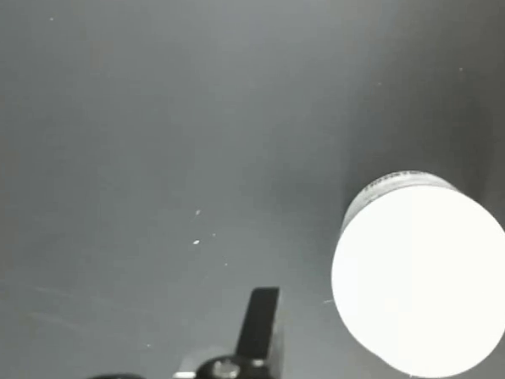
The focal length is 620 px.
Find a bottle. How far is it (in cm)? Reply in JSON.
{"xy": [424, 280], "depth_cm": 17.4}
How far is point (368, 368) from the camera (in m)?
0.276
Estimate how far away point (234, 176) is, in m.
0.261
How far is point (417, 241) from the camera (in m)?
0.173
